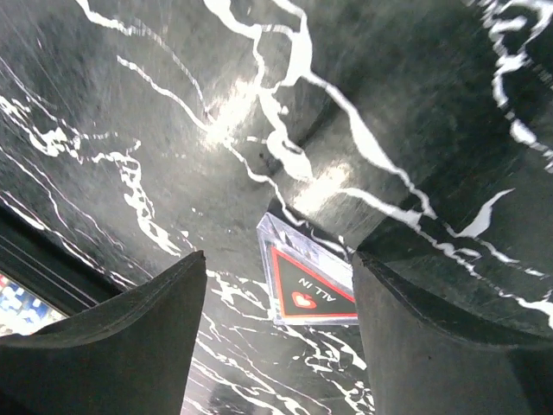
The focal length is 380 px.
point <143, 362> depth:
8cm
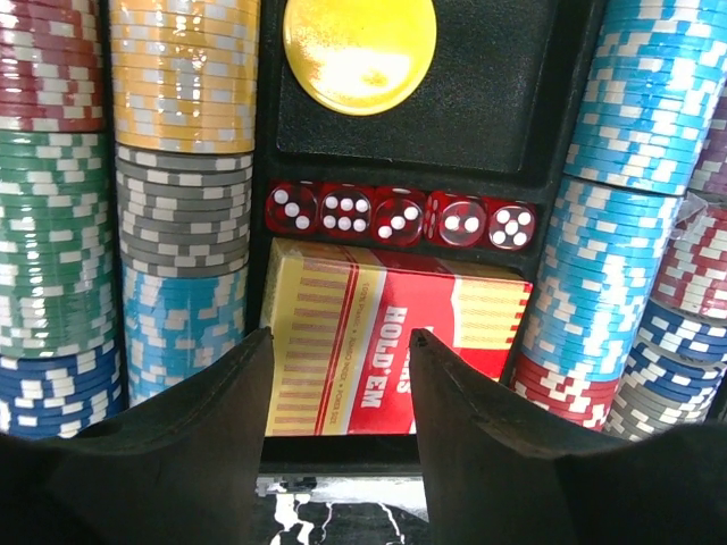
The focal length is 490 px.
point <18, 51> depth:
12cm
